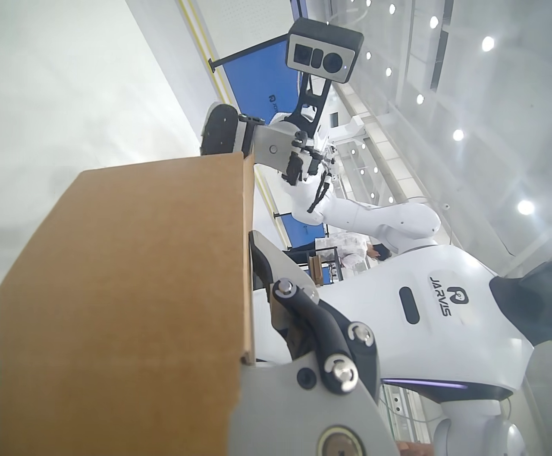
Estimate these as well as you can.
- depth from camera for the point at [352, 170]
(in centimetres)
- It's 607.2 cm away.
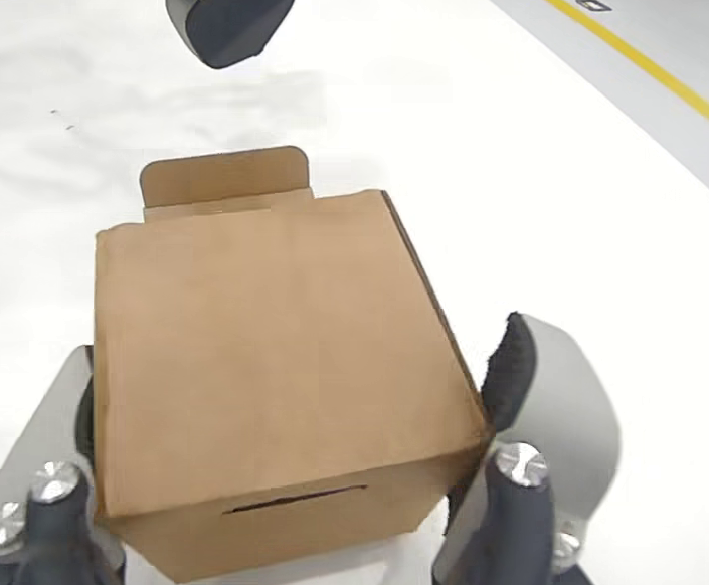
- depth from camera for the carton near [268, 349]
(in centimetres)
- It's 10.4 cm away.
